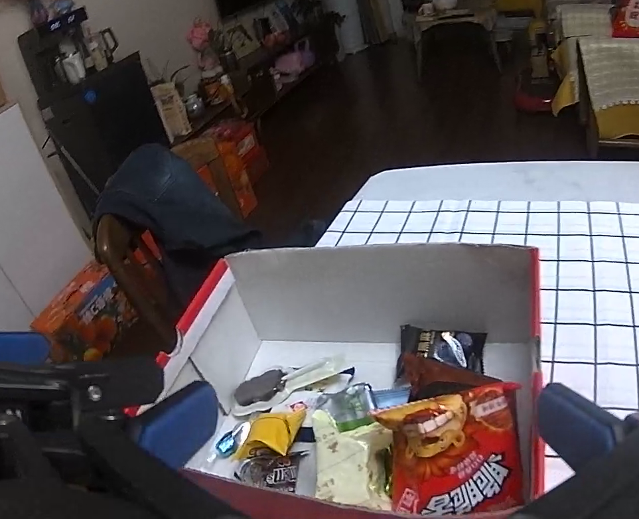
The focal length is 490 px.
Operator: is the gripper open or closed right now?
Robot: it's open, with the two blue-padded fingers wide apart.
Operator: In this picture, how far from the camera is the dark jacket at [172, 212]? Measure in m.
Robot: 0.935 m.
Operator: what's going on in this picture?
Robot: a gripper is held over an open box of assorted snack packets and wrappers, with a table and a cluttered room behind it.
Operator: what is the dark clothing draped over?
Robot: a wooden chair
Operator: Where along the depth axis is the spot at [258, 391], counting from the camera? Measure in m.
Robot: 0.431 m.
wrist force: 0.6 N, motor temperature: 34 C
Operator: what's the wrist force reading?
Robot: the wrist force is 0.6 N.
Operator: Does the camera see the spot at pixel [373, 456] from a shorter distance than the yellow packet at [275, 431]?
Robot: Yes.
